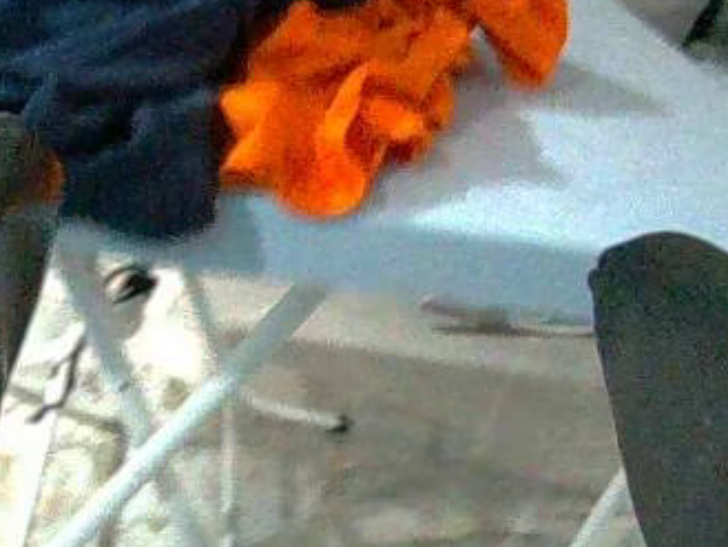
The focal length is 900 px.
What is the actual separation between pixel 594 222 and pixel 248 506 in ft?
2.716

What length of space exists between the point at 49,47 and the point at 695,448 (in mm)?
304

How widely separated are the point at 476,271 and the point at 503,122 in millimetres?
139

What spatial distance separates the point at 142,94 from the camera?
0.324m

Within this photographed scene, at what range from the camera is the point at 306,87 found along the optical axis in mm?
374

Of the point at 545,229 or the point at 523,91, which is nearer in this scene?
the point at 545,229

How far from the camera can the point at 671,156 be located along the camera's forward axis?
1.719 feet

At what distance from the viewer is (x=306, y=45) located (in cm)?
38.4

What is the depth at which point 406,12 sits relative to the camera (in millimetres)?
447

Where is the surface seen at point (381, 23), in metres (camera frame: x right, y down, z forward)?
(0.008, -0.117, 0.422)

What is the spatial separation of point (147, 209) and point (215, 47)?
0.082 meters

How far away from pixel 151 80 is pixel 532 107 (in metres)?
0.270

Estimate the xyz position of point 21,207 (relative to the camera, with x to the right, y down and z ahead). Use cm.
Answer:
(-3.2, -0.6, 8.2)

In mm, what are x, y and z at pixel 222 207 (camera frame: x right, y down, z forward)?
(-56, -26, 353)

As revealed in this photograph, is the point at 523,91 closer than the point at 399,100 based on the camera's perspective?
No

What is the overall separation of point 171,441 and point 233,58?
0.356 metres

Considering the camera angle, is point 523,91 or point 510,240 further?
point 523,91

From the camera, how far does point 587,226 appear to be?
1.380 feet

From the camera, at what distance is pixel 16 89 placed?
309 millimetres

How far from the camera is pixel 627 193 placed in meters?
0.464

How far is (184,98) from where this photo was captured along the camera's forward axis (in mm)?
329
